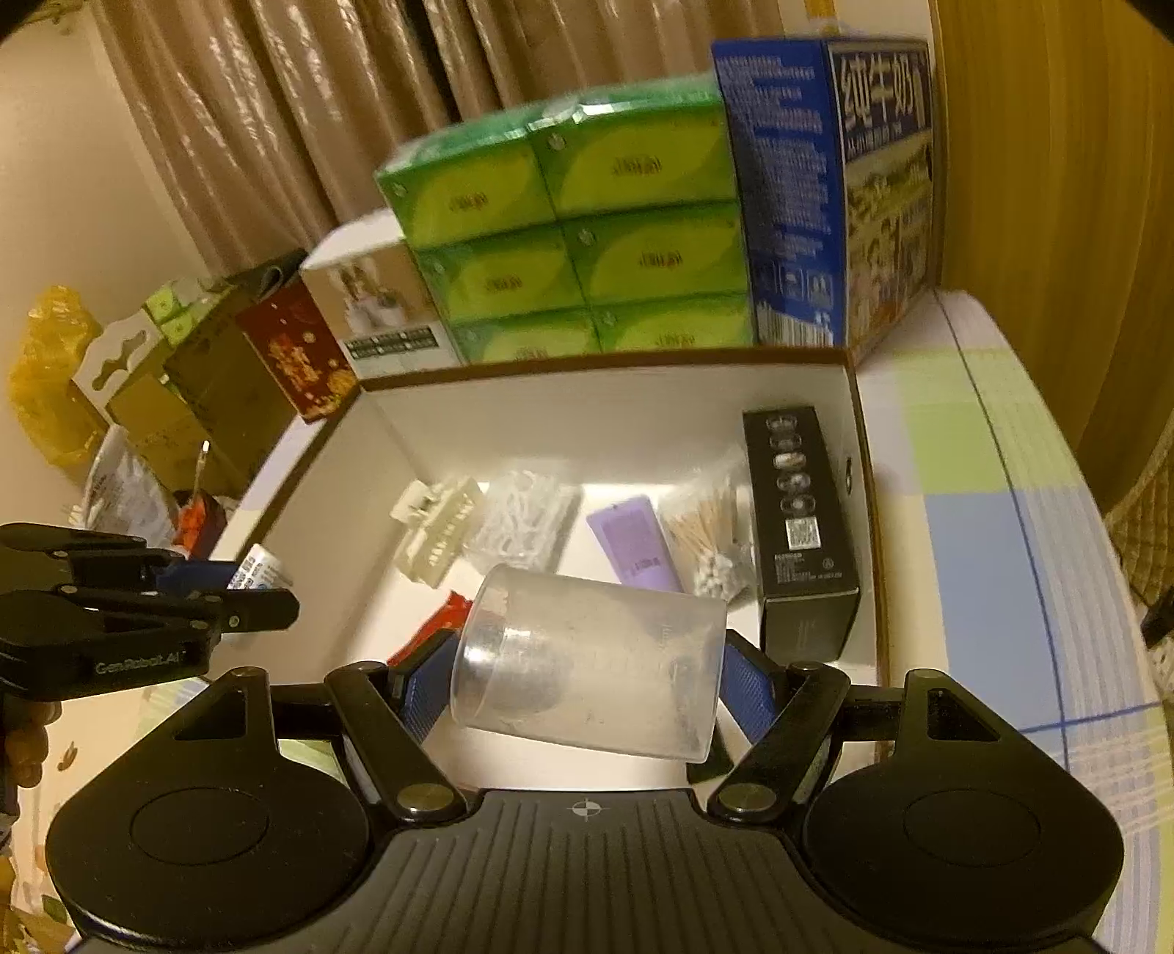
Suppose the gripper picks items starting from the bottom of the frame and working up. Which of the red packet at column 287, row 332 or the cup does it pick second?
The red packet

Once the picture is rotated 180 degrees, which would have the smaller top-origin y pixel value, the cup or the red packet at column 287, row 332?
The cup

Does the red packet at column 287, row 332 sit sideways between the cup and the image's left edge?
Yes

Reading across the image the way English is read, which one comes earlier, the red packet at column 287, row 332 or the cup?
The red packet

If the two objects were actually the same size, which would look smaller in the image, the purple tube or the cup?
The purple tube

